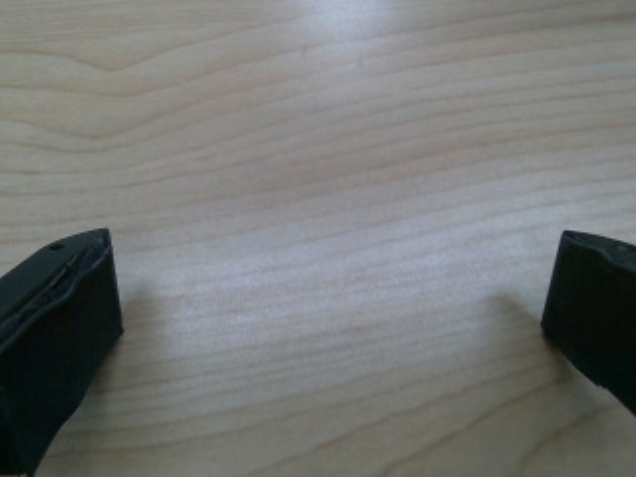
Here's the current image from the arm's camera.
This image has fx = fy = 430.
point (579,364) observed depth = 83mm
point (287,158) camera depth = 112mm
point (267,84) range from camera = 122mm
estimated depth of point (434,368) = 93mm
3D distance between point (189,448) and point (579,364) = 76mm
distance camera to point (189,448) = 84mm
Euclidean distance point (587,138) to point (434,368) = 77mm
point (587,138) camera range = 120mm
